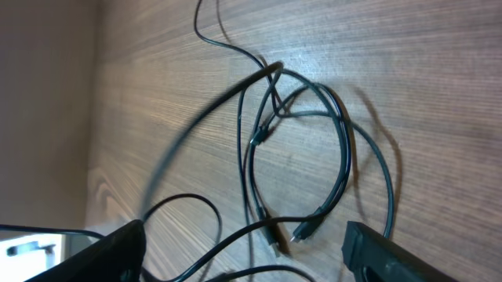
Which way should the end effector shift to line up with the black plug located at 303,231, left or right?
right

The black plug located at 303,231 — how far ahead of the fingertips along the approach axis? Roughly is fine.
10 centimetres

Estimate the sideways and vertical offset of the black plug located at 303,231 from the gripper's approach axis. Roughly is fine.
5 centimetres right / 9 centimetres down

